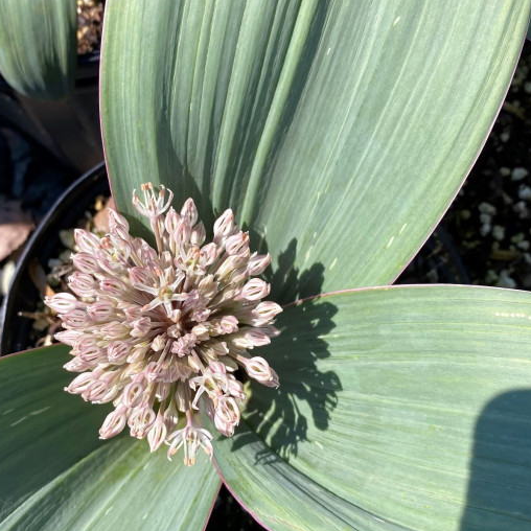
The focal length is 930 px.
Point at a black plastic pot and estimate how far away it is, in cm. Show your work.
Location: (44, 253)
Edges: (0, 353), (100, 163)
Span in the image = √((100 − 0)² + (353 − 163)²) = 215 px
True span ≈ 7.2 cm
Distance from the camera = focal length × true span / span in the image = 930 × 7.2 / 215 = 31.1 cm
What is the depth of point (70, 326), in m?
0.229
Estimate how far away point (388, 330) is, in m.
0.219
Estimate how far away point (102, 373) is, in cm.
22.9
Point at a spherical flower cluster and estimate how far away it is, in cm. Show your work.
Location: (167, 323)
Edges: (161, 187), (186, 463)
Span in the image = √((186 − 161)² + (463 − 187)²) = 277 px
True span ≈ 6.8 cm
Distance from the camera = focal length × true span / span in the image = 930 × 6.8 / 277 = 22.8 cm
